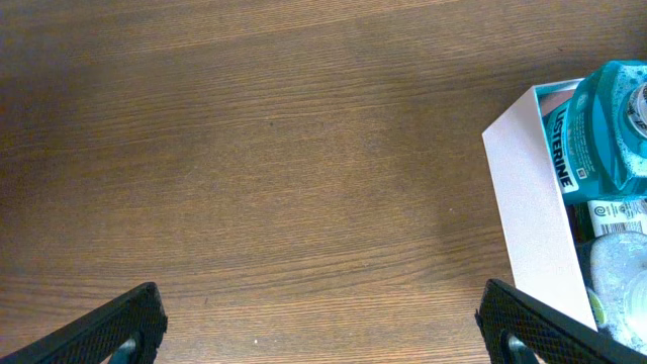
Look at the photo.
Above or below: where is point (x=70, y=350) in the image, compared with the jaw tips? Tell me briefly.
In the image, point (x=70, y=350) is below the jaw tips.
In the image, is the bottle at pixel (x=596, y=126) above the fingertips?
Yes.
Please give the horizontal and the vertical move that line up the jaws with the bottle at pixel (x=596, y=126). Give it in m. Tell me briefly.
0.151 m right and 0.021 m up, roughly.
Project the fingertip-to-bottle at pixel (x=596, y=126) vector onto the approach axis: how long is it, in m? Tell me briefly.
0.105 m forward.
